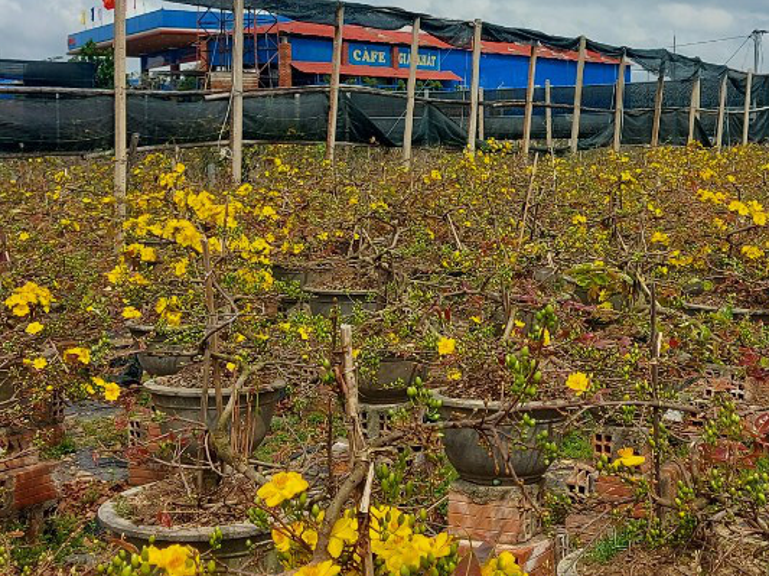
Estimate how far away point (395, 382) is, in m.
5.285
